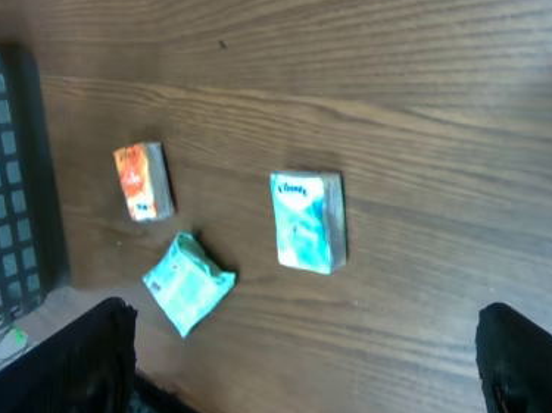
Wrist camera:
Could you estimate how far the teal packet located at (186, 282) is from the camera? 0.461m.
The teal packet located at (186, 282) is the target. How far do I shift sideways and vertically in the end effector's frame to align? Left 0.130m, down 0.236m.
